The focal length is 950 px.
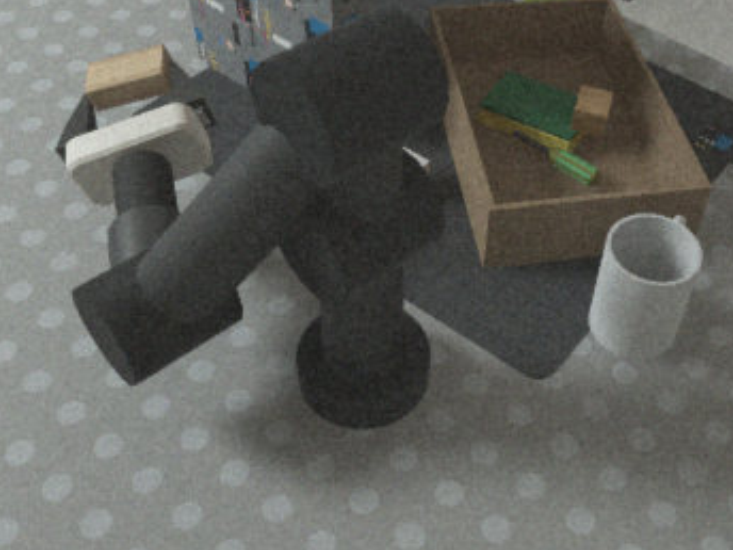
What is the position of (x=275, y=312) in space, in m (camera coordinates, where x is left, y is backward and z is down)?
(0.075, -0.821, 0.031)

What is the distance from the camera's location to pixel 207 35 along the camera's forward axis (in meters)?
1.002

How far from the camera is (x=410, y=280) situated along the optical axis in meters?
0.837

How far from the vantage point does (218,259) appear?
24.46 inches

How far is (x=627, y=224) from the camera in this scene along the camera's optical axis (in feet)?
2.466

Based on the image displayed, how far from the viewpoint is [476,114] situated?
0.977m

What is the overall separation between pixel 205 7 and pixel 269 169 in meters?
0.463

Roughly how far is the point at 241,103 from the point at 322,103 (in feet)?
1.657

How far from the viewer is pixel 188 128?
2.510 feet

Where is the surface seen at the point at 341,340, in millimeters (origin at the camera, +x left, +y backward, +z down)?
(17, -696, 46)

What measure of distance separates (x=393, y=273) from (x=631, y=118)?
1.421 feet

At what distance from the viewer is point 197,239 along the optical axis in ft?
2.031

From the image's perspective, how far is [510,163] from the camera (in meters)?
0.928

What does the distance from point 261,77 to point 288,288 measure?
0.318 m

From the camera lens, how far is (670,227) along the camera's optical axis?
0.749m

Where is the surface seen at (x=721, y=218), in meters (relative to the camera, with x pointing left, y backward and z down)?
(-0.339, -0.879, -0.053)

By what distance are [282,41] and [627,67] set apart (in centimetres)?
35.1
